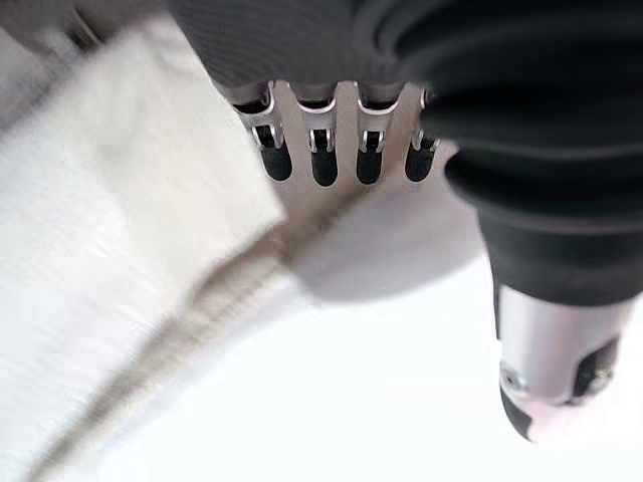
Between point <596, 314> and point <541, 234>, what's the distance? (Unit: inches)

approximately 1.5 in

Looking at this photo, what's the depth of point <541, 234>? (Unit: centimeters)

approximately 6.7 cm

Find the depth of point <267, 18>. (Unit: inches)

approximately 2.5 in

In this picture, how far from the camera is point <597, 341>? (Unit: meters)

approximately 0.091 m

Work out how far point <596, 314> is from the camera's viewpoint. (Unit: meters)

approximately 0.084 m

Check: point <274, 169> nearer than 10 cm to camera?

no

